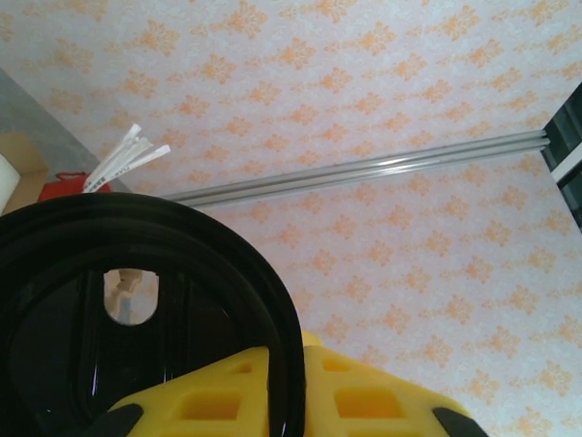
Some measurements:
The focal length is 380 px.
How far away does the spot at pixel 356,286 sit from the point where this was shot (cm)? It's about 78.3 cm away.
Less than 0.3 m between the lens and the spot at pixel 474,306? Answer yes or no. No.
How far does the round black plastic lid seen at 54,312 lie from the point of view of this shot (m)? I'd estimate 0.107 m.
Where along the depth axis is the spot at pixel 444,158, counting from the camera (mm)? Maybe 853 mm.
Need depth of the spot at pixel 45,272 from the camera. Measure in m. The camera is 0.105 m from the spot at pixel 45,272.
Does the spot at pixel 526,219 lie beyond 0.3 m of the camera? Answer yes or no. Yes.
